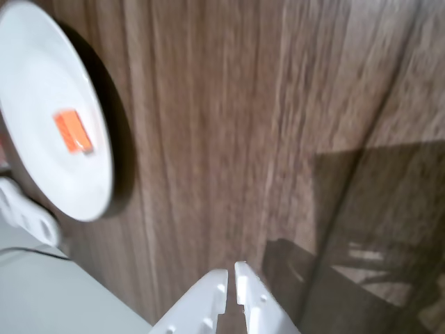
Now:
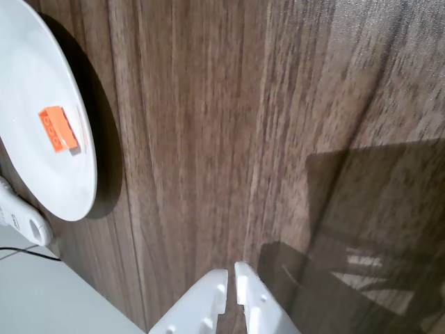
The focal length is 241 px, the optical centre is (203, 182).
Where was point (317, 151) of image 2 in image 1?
[333, 147]
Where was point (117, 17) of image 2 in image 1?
[132, 21]
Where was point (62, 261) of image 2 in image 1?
[72, 260]
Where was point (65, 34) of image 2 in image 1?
[81, 40]
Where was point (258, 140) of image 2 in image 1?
[273, 137]
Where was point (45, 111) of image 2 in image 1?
[58, 113]
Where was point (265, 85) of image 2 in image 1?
[281, 85]
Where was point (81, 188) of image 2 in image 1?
[94, 188]
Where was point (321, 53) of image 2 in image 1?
[337, 52]
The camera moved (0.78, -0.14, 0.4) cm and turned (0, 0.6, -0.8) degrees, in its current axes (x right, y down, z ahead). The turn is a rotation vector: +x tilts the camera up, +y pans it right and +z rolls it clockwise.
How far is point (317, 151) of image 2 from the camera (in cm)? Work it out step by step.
In image 1: (333, 147)
Lens distortion: small
Corrected for the turn = (333, 147) rotated by (0, -0.6, 0.8) degrees = (330, 149)
Disparity in x = 330 − 317 = 13 px
Pixels from centre = 330 − 203 = 127 px
Depth = (focal length × move right − pixels from centre × move ahead) ÷ disparity = (241 × 0.78 − 127 × 0.4) ÷ 13 = (187.98 − 50.8) ÷ 13 = 137.18 ÷ 13 = 10.6 cm
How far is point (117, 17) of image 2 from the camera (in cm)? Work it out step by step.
In image 1: (132, 21)
Lens distortion: small
Corrected for the turn = (132, 21) rotated by (0, -0.6, 0.8) degrees = (132, 20)
Disparity in x = 132 − 117 = 15 px
Pixels from centre = 132 − 203 = -71 px
Depth = (focal length × move right − pixels from centre × move ahead) ÷ disparity = (241 × 0.78 − (-71) × 0.4) ÷ 15 = (187.98 − (-28.4)) ÷ 15 = 216.38 ÷ 15 = 14.4 cm
